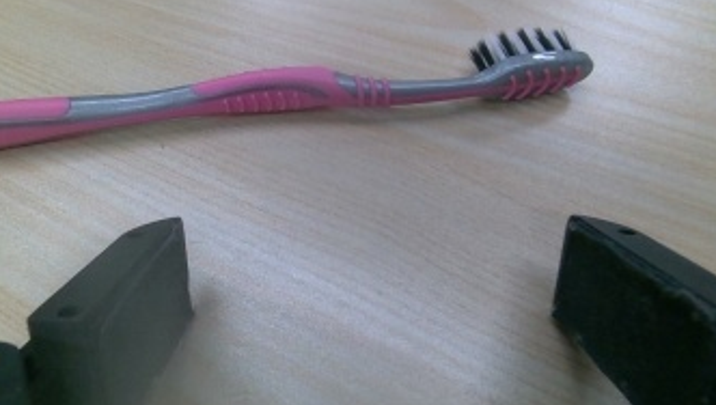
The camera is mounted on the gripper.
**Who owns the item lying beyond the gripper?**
I can't tell from the photo who owns it.

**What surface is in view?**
A light wood-grain surface

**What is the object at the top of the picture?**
It is a pink and grey toothbrush.

**From where this photo was taken, how far away is the toothbrush at column 229, row 93? [centimetres]**
about 12.0 cm

